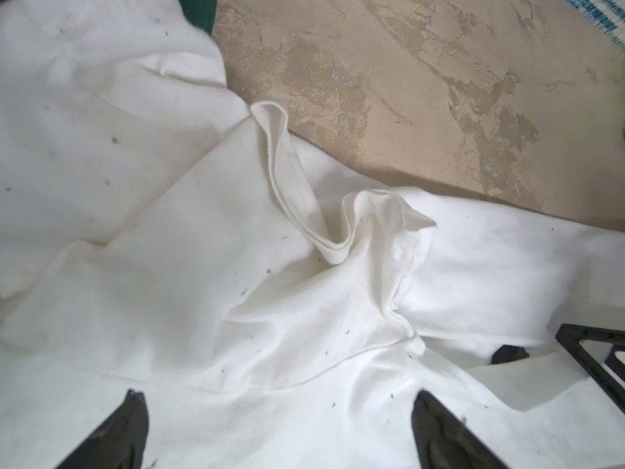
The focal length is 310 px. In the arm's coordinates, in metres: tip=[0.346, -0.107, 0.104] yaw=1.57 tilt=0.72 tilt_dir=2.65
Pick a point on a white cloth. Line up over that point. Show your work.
White cloth: pixel (216, 273)
Going straight down, the gripper lands at: (231, 361)
Offset right in the picture ~ -0.009 m
Offset up in the picture ~ 0.039 m
Picture right, in the arm's axes = (cos(yaw), sin(yaw)) = (cos(1.57), sin(1.57)) = (0.001, 1.000)
Picture up, in the arm's axes = (-sin(yaw), cos(yaw)) = (-1.000, 0.001)
Move = offset right * picture right + offset up * picture up = -0.009 * (0.001, 1.000) + 0.039 * (-1.000, 0.001) = (-0.039, -0.009) m
Target = tip + move = (0.346, -0.107) + (-0.039, -0.009) = (0.307, -0.116) m
Length of the move = sqrt((-0.039)**2 + (-0.009)**2) = 0.040 m
Lined up to begin with (within 0.02 m)? 0.040 >= 0.02, so no
